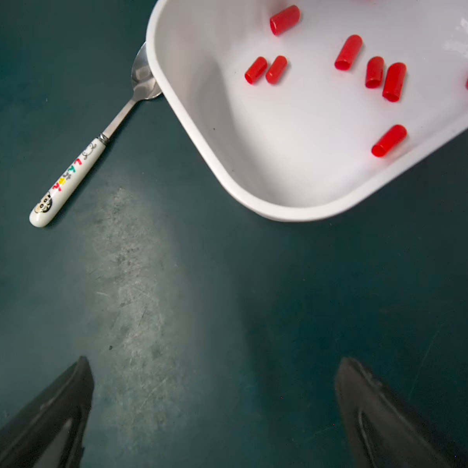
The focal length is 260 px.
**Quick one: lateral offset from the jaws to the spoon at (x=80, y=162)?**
Estimate: 4.3 in to the left.

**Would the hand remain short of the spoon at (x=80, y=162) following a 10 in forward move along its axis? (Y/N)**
N

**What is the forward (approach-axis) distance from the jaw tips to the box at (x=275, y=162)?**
5.6 in along the approach axis.

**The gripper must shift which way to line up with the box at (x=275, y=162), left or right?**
It's right for the box at (x=275, y=162).

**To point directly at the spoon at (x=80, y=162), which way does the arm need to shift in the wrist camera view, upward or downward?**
Should be up.

